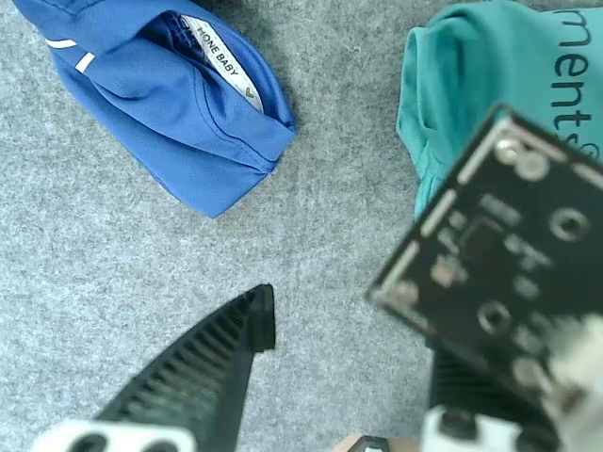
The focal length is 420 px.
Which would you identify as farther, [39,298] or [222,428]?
[39,298]

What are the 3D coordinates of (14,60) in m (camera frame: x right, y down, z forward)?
(-0.140, -0.082, 0.209)

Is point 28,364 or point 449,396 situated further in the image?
point 28,364

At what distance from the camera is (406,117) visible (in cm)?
19.6

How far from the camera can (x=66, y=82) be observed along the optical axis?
0.632 ft

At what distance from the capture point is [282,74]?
202 mm

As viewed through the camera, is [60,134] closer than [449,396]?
No

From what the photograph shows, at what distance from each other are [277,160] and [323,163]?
0.075 feet

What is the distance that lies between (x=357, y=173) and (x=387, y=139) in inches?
0.85

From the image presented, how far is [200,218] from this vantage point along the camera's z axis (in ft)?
0.72

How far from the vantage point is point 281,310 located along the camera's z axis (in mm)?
229

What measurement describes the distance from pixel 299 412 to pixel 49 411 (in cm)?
14.7

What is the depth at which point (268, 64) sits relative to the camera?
0.613ft

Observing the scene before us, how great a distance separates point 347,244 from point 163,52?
0.12 metres

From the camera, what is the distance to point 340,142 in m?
0.21

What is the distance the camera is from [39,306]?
0.23 meters

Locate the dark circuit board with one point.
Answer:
[498, 245]

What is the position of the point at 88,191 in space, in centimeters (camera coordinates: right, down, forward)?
(-10.8, -1.9, 22.0)
